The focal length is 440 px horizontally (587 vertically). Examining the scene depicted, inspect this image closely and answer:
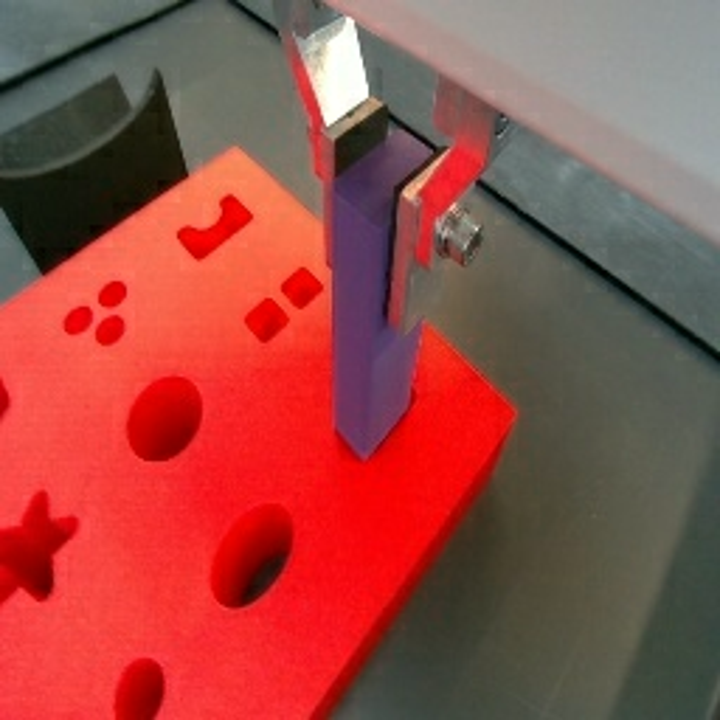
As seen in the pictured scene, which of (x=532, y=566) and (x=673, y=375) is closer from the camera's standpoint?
(x=532, y=566)

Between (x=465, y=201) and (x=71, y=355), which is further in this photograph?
(x=465, y=201)

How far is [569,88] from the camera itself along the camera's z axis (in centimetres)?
6.4

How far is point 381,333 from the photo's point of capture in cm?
15.0

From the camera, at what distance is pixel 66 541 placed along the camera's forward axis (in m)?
0.195

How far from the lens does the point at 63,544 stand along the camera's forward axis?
0.645ft

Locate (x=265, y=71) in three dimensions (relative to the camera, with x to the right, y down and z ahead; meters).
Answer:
(-0.087, -0.220, 0.442)

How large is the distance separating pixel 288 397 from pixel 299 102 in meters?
0.284

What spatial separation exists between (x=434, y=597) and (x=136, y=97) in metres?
0.388

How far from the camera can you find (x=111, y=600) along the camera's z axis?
0.171 meters

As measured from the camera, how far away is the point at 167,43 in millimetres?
471

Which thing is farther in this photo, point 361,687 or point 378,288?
point 361,687

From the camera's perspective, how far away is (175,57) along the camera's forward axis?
0.457m

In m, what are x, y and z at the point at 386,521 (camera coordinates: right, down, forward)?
(0.015, 0.050, 0.185)

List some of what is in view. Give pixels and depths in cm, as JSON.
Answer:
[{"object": "red block", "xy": [198, 451], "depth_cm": 19.9}, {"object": "purple bar", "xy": [372, 310], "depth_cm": 14.0}]

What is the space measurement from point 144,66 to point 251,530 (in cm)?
42.1

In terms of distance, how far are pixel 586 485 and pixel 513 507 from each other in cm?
4.4

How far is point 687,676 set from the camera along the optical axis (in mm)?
201
